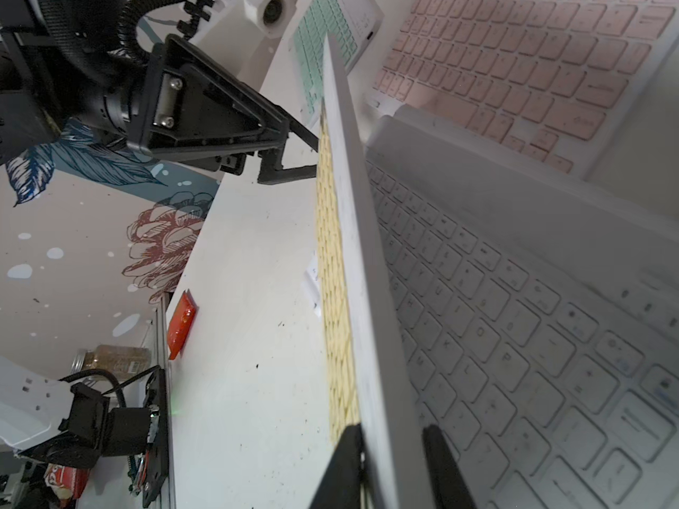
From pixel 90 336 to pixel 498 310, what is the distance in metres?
0.939

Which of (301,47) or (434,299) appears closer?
(434,299)

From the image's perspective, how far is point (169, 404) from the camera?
0.630 m

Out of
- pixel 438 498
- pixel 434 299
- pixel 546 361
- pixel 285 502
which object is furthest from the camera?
pixel 285 502

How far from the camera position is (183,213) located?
813 mm

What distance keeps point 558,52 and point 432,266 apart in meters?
0.141

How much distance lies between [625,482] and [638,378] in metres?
0.031

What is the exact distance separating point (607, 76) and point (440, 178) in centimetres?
10.0

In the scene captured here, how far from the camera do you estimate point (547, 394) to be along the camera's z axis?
13.2 centimetres

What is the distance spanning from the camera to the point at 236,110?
22.4 cm

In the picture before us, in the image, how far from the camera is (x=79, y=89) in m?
0.281

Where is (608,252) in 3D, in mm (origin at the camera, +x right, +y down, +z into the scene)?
(104, 0, 123)

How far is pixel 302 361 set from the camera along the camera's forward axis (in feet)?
1.126

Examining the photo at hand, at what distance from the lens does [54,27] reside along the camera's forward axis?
0.246 meters

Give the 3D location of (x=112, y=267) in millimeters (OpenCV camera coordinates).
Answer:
(-456, 22, 813)

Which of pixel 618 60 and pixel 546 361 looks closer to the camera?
pixel 546 361

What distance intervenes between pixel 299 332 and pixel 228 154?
0.184 m

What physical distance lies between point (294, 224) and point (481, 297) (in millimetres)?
295

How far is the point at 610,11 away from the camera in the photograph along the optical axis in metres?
0.170

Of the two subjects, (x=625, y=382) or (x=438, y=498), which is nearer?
(x=438, y=498)

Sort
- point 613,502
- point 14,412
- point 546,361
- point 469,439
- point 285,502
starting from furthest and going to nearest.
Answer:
point 14,412
point 285,502
point 469,439
point 546,361
point 613,502

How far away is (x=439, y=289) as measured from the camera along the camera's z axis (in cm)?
18.9

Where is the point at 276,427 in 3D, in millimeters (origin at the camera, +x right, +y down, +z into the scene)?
(-55, 149, 350)
